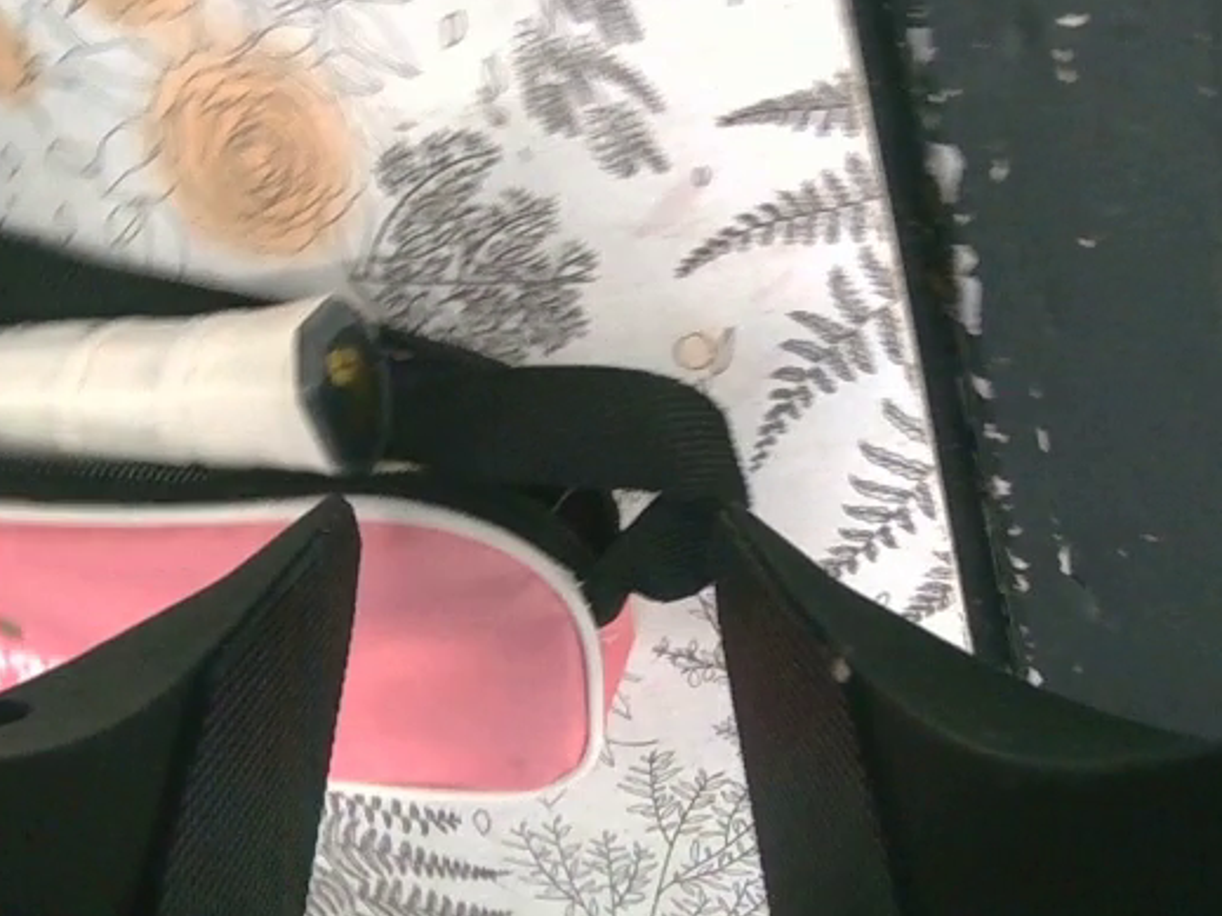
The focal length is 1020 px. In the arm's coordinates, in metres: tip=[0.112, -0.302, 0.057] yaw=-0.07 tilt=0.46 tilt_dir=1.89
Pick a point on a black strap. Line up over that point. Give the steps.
Black strap: pixel (561, 427)
Spot straight below the gripper: (582, 396)
Offset right in the image ≈ -0.003 m
Offset up in the image ≈ -0.004 m
Image right, in the arm's axes = (cos(yaw), sin(yaw)) = (cos(-0.07), sin(-0.07)) = (0.998, -0.070)
Image up, in the arm's axes = (-sin(yaw), cos(yaw)) = (0.070, 0.998)
Move = offset right × image right + offset up × image up = -0.003 × (0.998, -0.070) + (-0.004) × (0.070, 0.998) = (-0.003, -0.004) m
Target = tip + move = (0.112, -0.302) + (-0.003, -0.004) = (0.109, -0.306) m
Length of the move = √((-0.003)² + (-0.004)²) = 0.005 m
Lined up to begin with (within 0.02 m)? 0.005 < 0.02, so yes
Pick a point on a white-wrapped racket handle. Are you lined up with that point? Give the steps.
White-wrapped racket handle: pixel (22, 389)
Spot straight below the gripper: (582, 396)
Offset right in the image ≈ -0.094 m
Offset up in the image ≈ 0.005 m
Image right, in the arm's axes = (cos(yaw), sin(yaw)) = (cos(-0.07), sin(-0.07)) = (0.998, -0.070)
Image up, in the arm's axes = (-sin(yaw), cos(yaw)) = (0.070, 0.998)
Move = offset right × image right + offset up × image up = -0.094 × (0.998, -0.070) + 0.005 × (0.070, 0.998) = (-0.093, 0.012) m
Target = tip + move = (0.112, -0.302) + (-0.093, 0.012) = (0.019, -0.290) m
Length of the move = √((-0.093)² + 0.012²) = 0.094 m
Lined up (within 0.02 m)? 0.094 ≥ 0.02, so no
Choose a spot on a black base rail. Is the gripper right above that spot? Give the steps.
Black base rail: pixel (1176, 239)
Spot straight below the gripper: (582, 396)
Offset right in the image ≈ 0.096 m
Offset up in the image ≈ 0.033 m
Image right, in the arm's axes = (cos(yaw), sin(yaw)) = (cos(-0.07), sin(-0.07)) = (0.998, -0.070)
Image up, in the arm's axes = (-sin(yaw), cos(yaw)) = (0.070, 0.998)
Move = offset right × image right + offset up × image up = 0.096 × (0.998, -0.070) + 0.033 × (0.070, 0.998) = (0.098, 0.026) m
Target = tip + move = (0.112, -0.302) + (0.098, 0.026) = (0.210, -0.276) m
Length of the move = √(0.098² + 0.026²) = 0.101 m
Lined up (within 0.02 m)? 0.101 ≥ 0.02, so no
